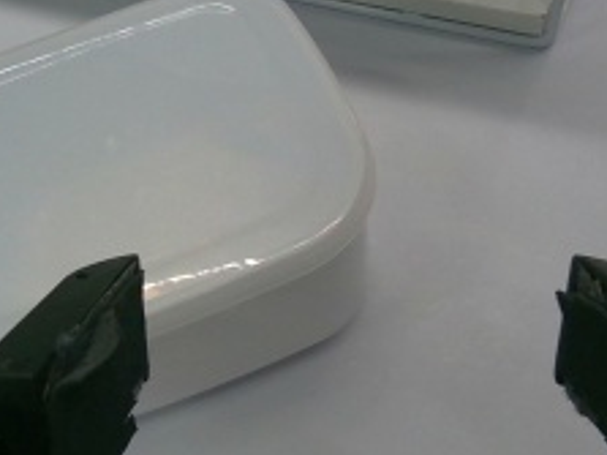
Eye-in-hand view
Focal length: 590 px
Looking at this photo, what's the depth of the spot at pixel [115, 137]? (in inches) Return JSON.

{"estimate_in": 6.4}

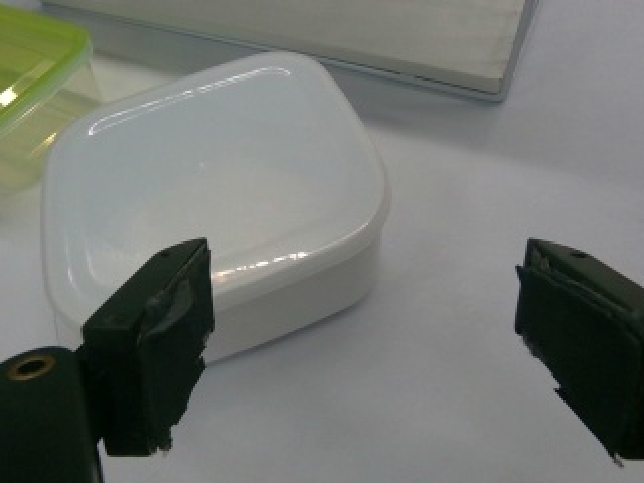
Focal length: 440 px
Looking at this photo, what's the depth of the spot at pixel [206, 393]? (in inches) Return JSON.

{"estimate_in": 7.4}

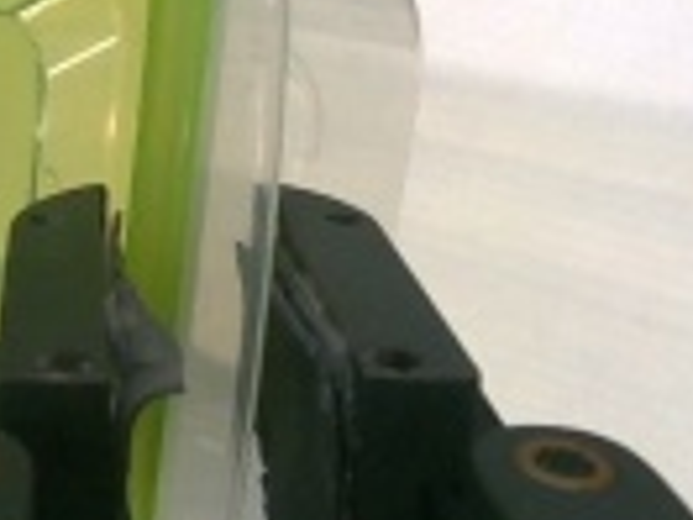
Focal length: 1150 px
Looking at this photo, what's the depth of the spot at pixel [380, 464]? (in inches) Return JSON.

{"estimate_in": 3.1}

